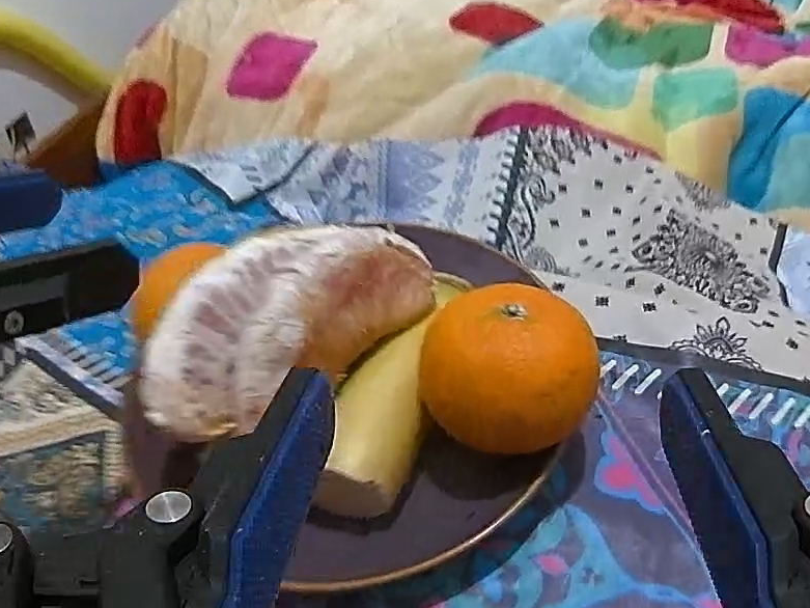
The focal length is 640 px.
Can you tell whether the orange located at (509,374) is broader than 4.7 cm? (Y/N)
Y

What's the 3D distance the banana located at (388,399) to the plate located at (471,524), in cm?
5.3 cm

